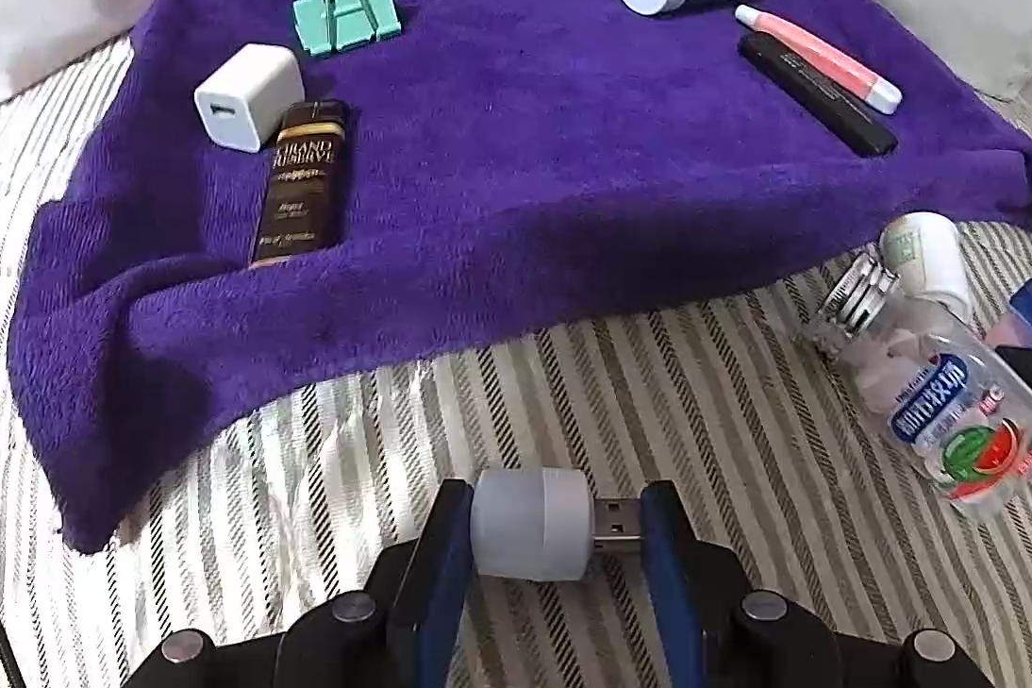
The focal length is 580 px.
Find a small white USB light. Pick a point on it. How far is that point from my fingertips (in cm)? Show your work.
Where the fingertips would meet: pixel (555, 500), depth ≈ 13.1 cm
Small white USB light: pixel (538, 523), depth ≈ 10.4 cm
Ahead = object depth − fingertip depth = 10.4 − 13.1 = -2.7 cm
Right of the fingertips ≈ -0.3 cm
Down from the fingertips ≈ -0.3 cm
Distance = √(ahead² + right² + down²) = √((-2.7)² + (-0.3)² + (-0.3)²) = 2.7 cm
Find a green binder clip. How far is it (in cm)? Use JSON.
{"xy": [346, 13], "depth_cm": 19.5}
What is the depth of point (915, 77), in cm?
20.9
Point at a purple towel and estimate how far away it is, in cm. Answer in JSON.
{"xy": [528, 167], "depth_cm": 17.6}
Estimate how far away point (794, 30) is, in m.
0.226
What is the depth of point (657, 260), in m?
0.142
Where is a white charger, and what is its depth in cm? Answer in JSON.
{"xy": [247, 98], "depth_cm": 15.2}
